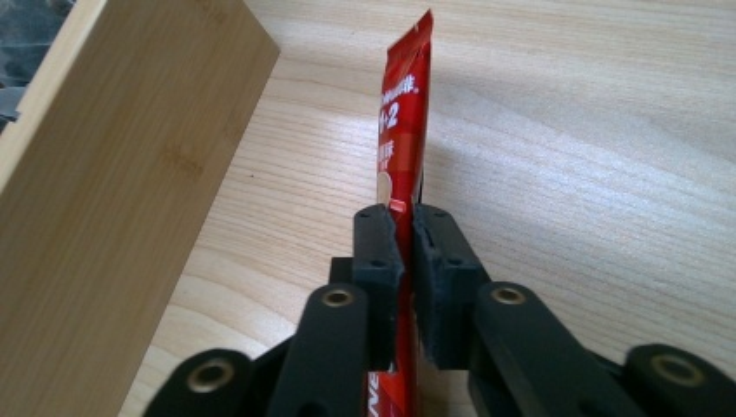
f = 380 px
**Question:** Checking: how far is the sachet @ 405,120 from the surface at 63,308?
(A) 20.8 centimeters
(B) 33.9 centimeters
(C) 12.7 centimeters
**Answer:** C

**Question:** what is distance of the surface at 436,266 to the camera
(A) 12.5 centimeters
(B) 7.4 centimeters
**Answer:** B

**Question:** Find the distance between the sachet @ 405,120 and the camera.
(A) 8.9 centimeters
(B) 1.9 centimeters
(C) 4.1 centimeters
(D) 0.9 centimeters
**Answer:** A

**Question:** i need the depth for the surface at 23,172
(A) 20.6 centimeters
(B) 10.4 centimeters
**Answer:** B

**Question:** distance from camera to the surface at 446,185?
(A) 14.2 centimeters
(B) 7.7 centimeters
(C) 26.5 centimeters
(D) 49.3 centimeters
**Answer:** A

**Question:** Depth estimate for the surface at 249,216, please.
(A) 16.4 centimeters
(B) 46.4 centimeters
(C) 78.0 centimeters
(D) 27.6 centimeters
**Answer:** A

